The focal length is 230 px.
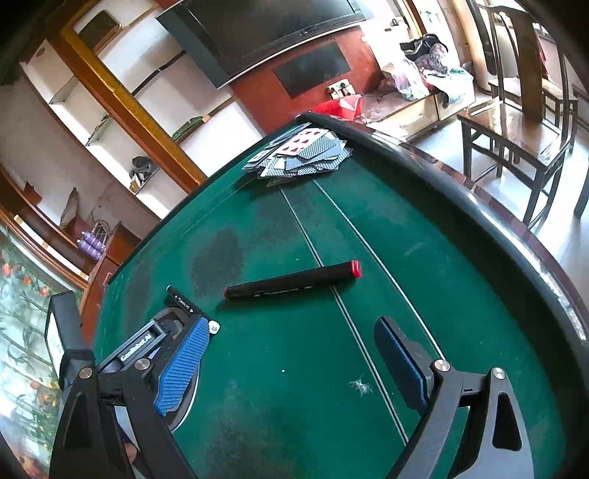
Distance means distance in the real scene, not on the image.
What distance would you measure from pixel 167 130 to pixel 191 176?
36.4 centimetres

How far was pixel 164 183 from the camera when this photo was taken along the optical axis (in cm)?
128.2

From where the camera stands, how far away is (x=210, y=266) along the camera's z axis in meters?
0.311

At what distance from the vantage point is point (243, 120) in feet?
4.155

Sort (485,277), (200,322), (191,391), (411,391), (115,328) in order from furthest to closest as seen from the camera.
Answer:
(115,328), (191,391), (485,277), (200,322), (411,391)

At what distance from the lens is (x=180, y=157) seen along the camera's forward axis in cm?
122.1

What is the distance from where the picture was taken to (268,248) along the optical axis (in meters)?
0.266

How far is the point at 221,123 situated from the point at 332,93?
782 millimetres

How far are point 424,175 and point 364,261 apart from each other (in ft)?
0.373

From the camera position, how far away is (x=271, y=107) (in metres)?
1.254

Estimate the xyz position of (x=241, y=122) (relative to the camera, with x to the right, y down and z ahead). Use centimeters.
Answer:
(-32.2, -85.8, 126.9)

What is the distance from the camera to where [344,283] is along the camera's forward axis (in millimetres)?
191

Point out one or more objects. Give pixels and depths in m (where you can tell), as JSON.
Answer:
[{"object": "red cap", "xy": [356, 269], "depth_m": 0.180}, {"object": "wooden chair", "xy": [515, 122]}, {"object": "wall screen", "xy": [265, 33]}]

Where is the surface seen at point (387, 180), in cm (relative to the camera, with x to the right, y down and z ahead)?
(11.0, -8.4, 23.3)

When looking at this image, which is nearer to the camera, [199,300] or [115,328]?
[199,300]

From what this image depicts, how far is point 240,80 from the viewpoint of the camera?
1069 millimetres

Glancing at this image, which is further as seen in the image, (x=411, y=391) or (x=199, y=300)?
(x=199, y=300)

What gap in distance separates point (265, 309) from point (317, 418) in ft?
0.382
